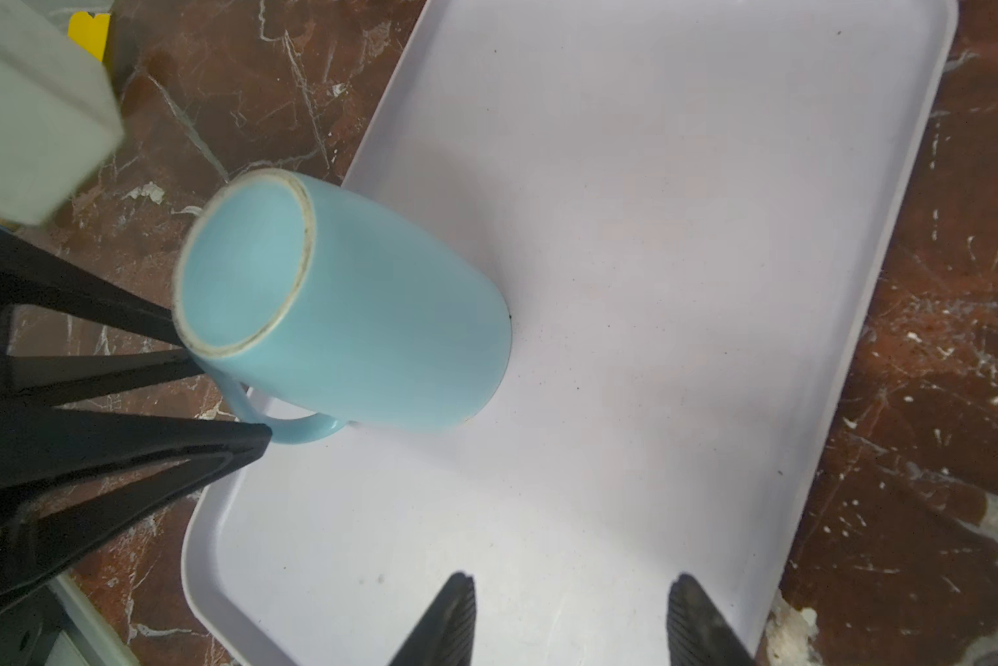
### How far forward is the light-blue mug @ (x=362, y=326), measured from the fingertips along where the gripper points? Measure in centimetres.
Approximately 6.6cm.

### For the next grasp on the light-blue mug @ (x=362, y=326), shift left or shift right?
Left for the light-blue mug @ (x=362, y=326).

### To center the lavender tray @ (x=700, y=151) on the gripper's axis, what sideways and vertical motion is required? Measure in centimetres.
Move the gripper 6.6cm to the right and 6.9cm up.

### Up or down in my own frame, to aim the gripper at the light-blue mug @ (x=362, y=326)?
The gripper should go up.

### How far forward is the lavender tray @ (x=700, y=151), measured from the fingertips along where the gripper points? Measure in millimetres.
The lavender tray @ (x=700, y=151) is 156mm ahead.

